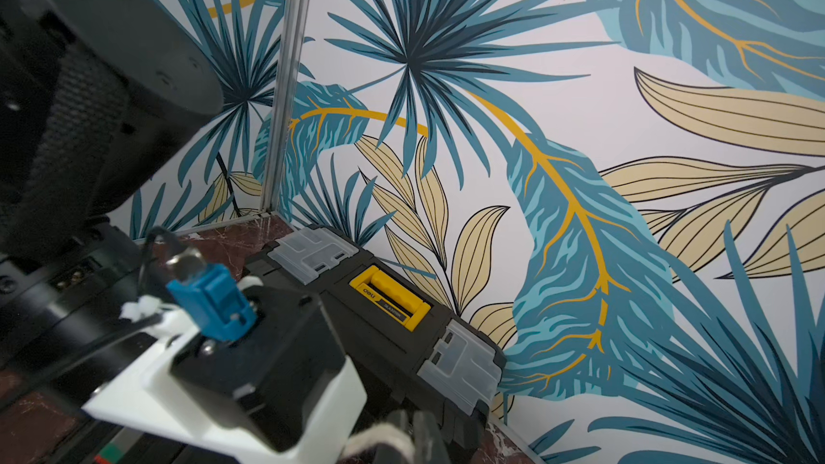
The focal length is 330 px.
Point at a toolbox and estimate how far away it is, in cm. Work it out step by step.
Pixel: (428, 365)
Edge pixels: (252, 255), (486, 420)
Size in the image = √((486 - 252)² + (420 - 255)²) = 286 px
True size ≈ 38.4 cm
Distance = focal length · true size / size in the image = 330 · 38.4 / 286 = 44.3 cm
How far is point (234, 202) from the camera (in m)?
0.852
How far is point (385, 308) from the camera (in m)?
0.494
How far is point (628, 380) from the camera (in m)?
0.515
